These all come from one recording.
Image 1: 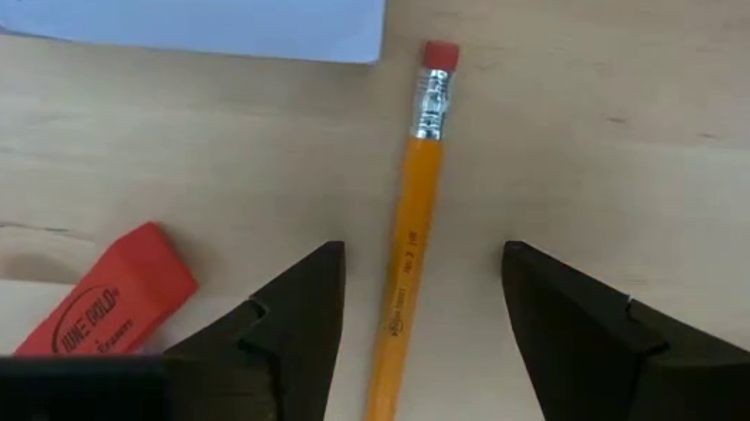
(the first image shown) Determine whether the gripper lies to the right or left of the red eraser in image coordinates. Right
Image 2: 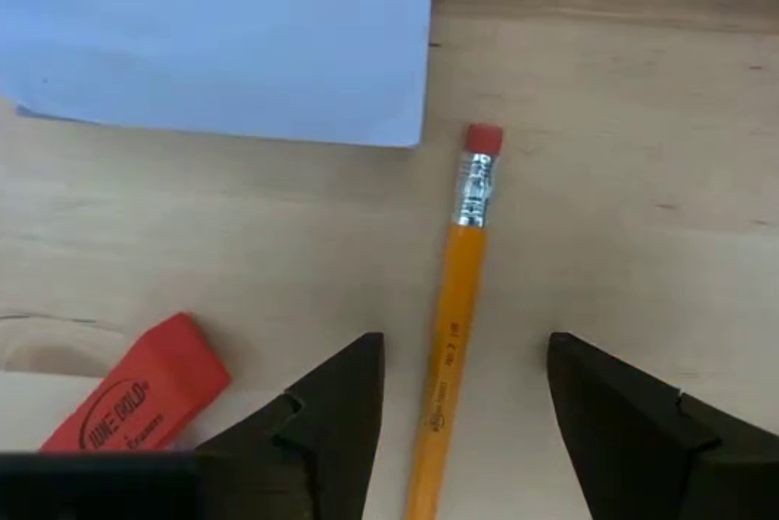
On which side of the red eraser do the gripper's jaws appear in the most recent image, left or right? Right
